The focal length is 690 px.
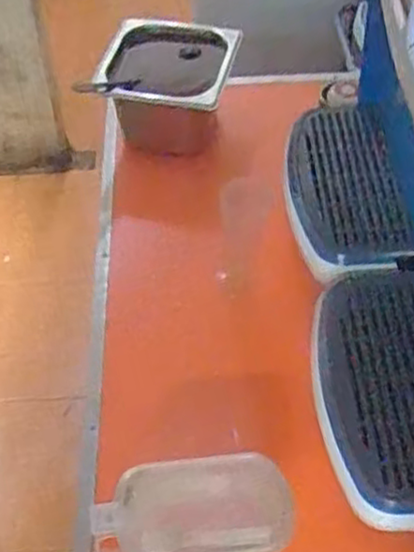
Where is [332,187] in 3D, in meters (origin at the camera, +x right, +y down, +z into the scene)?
(0.139, -0.093, 0.811)

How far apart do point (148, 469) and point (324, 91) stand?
2.123ft

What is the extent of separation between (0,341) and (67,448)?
450 mm

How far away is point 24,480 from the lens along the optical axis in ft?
4.825

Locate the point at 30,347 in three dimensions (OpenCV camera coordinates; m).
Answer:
(-0.469, 0.193, 1.799)

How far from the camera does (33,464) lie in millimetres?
1486

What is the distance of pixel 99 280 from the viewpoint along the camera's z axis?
0.765 metres

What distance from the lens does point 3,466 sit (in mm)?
1481

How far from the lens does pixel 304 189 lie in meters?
0.828

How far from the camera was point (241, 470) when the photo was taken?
0.519 metres

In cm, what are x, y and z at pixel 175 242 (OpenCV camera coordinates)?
(-3.9, -3.6, 84.6)

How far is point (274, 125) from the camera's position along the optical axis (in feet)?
3.522

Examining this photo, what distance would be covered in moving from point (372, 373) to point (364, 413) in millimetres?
44

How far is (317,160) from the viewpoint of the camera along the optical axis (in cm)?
84.7

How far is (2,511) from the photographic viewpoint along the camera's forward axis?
1.456 metres

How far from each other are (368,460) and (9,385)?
132.6 cm

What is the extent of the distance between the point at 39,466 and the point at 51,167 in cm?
113.8
